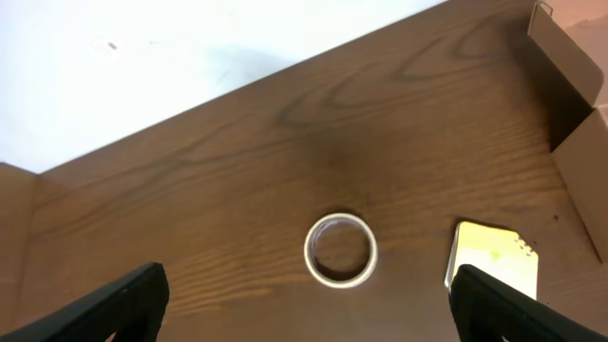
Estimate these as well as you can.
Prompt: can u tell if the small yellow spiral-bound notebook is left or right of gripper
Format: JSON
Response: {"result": "right"}

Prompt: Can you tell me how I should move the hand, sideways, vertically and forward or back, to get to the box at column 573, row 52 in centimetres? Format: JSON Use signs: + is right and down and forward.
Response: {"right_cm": 26.7, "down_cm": -4.4, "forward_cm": 25.6}

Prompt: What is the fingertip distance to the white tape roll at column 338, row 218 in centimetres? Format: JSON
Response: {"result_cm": 30.9}

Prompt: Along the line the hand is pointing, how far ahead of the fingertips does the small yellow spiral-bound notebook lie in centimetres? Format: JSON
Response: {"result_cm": 20.0}

